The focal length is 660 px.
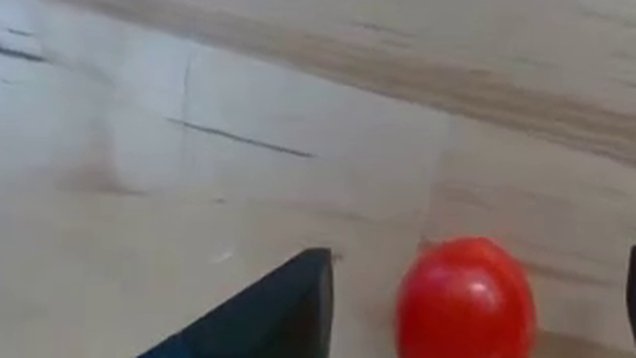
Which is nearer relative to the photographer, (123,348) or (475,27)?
(475,27)

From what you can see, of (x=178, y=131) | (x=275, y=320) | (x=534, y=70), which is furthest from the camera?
(x=178, y=131)

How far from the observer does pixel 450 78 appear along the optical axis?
0.119m

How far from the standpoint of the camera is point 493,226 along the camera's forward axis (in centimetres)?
12.0

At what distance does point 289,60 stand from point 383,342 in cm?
5.7

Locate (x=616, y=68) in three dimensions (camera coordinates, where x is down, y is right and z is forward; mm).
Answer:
(-19, 53, 110)

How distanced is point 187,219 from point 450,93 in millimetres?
58

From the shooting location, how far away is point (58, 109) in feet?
0.463

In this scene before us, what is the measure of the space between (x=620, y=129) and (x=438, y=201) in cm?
3.5

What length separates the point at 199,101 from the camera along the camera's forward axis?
0.133 metres

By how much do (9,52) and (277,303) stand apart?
0.294ft

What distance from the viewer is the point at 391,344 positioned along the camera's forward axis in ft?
0.424

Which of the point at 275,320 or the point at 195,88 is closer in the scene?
the point at 275,320

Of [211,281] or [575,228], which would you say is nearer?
[575,228]

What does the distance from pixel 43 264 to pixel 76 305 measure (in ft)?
0.035

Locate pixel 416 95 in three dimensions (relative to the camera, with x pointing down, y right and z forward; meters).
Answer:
(-0.015, 0.018, 0.121)

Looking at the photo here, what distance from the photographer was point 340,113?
4.94 inches

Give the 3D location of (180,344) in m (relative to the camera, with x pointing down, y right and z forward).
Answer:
(0.018, -0.014, 0.075)

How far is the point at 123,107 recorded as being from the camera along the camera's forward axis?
0.450ft

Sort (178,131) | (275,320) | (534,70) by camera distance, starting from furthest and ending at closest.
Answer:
1. (178,131)
2. (534,70)
3. (275,320)

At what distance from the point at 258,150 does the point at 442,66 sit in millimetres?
39

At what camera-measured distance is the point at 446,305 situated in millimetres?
109

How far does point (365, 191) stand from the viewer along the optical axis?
0.414 feet
